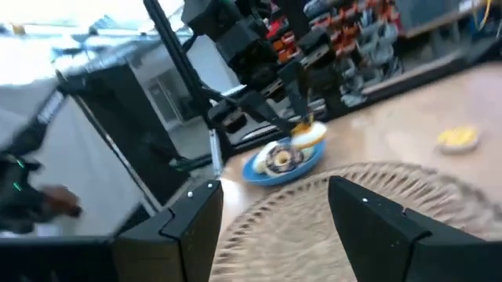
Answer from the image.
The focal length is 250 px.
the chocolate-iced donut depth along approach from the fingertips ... 379 mm
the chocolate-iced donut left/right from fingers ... right by 54 mm
